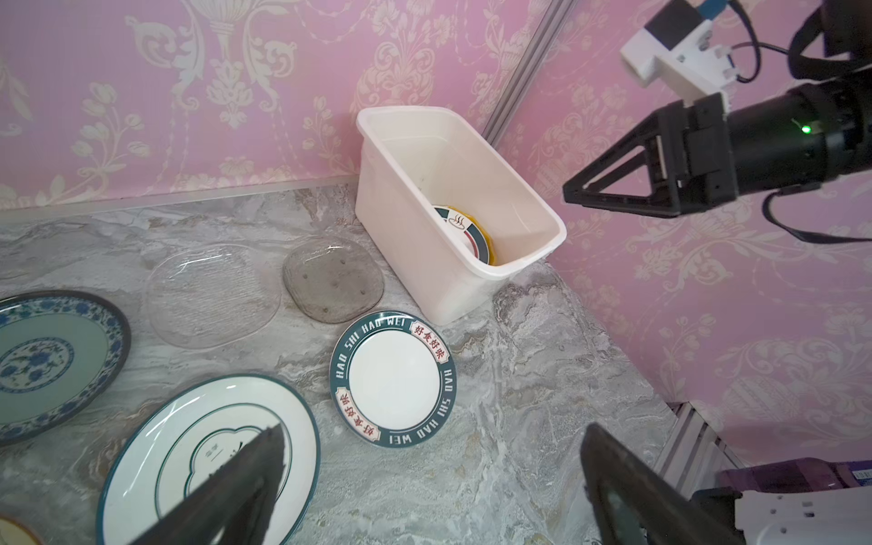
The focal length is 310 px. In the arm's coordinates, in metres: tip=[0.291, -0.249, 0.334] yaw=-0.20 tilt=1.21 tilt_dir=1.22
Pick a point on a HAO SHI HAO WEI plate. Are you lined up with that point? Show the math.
HAO SHI HAO WEI plate: pixel (392, 364)
Going straight down, the gripper lands at: (317, 515)
Gap right in the picture ≈ 0.065 m
Gap up in the picture ≈ 0.165 m
Picture right, in the arm's axes = (cos(yaw), sin(yaw)) = (cos(-0.20), sin(-0.20)) = (0.980, -0.199)
Picture up, in the arm's axes = (-sin(yaw), cos(yaw)) = (0.199, 0.980)
Move = gap right · picture right + gap up · picture up = 0.065 · (0.980, -0.199) + 0.165 · (0.199, 0.980) = (0.097, 0.149) m
New position = tip + move = (0.291, -0.249) + (0.097, 0.149) = (0.388, -0.100) m
Distance to move = √(0.097² + 0.149²) = 0.178 m
Lined up (within 0.02 m)? 0.178 ≥ 0.02, so no
